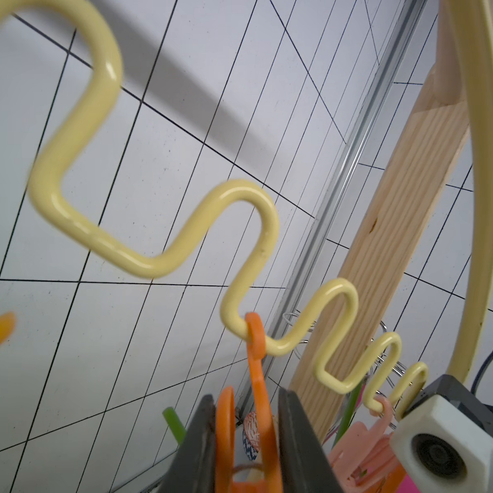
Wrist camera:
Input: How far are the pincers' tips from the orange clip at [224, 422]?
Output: 15 mm
